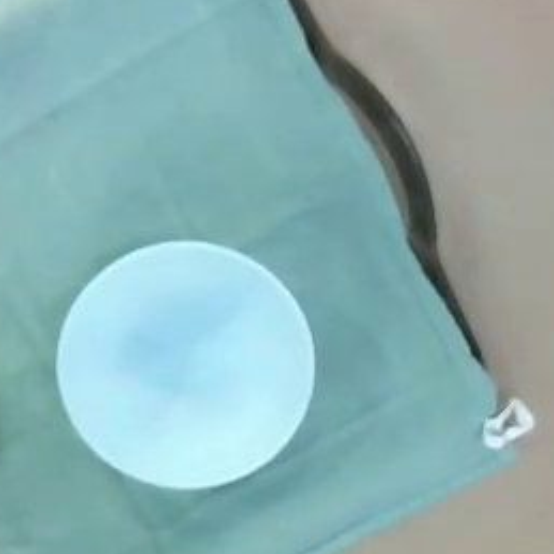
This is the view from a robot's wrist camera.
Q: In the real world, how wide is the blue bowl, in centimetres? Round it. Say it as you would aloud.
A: Twelve centimetres
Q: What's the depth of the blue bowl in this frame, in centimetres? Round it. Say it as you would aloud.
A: Thirty-four centimetres
